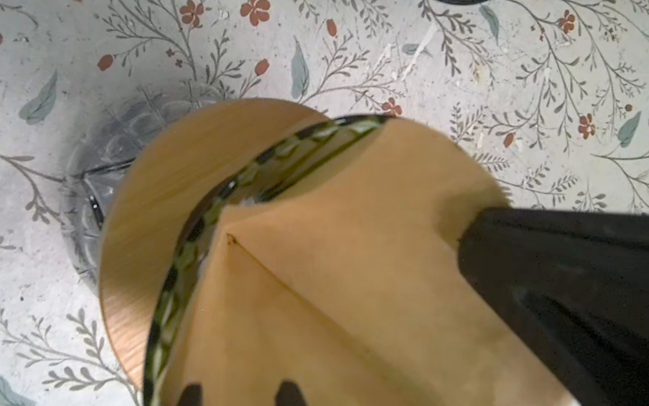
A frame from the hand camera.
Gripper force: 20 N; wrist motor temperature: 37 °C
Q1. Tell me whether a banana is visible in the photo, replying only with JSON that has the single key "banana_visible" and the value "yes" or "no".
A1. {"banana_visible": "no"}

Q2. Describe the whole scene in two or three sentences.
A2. A tan paper cone sits open inside a round holder with a green and black patterned rim, next to a round wooden piece and above something clear like glass. A black object reaches in from the right edge, and two dark tips show at the bottom. The surface underneath has a pale floral pattern with reddish flowers and grey-green leaves.

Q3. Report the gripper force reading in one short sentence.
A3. The gripper force is 20 N.

Q4. Tell me the distance between the camera and the point at (x=626, y=238). No need to be exact. Answer in a sentence.
A4. The depth of the point at (x=626, y=238) is 106mm.

Q5. Depth comparison between the point at (x=51, y=6) and the point at (x=466, y=332): which is farther? Answer in a sentence.
A5. Of the point at (x=51, y=6) and the point at (x=466, y=332), the camera is farther from the point at (x=51, y=6).

Q6. depth check: the brown paper coffee filter @ (x=354, y=339) beyond the point at (x=11, y=287)? Reply YES or NO.
A6. NO

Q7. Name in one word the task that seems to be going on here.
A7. Brewing

